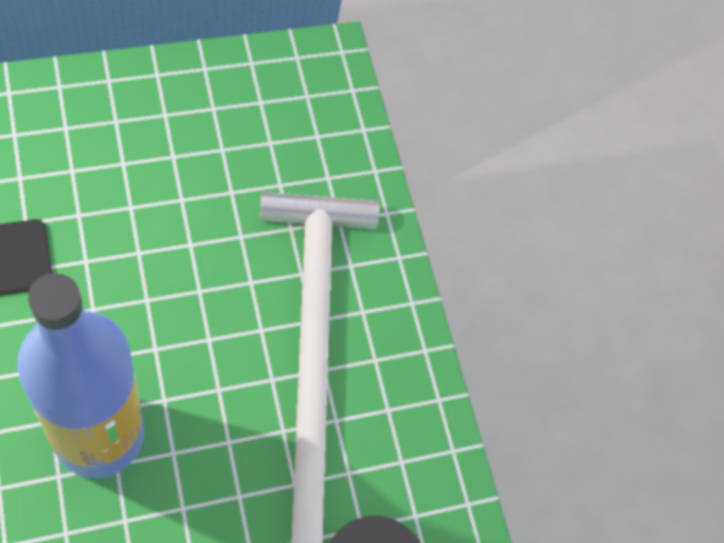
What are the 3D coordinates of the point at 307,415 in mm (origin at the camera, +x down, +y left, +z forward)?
(122, 47, 914)

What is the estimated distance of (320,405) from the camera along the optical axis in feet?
3.018

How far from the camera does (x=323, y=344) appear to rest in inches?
37.13

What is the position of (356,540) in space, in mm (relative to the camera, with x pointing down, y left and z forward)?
(224, 5, 897)

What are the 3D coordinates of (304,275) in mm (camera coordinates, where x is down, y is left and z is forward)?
(4, 52, 975)

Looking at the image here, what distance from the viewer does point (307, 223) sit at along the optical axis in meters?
0.995

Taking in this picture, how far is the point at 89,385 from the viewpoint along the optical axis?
712mm

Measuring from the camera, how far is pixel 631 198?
6.643ft

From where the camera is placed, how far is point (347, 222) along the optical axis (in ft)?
3.288

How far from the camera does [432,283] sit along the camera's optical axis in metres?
1.008

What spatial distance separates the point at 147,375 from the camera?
93.5 centimetres

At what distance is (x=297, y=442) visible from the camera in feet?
2.989
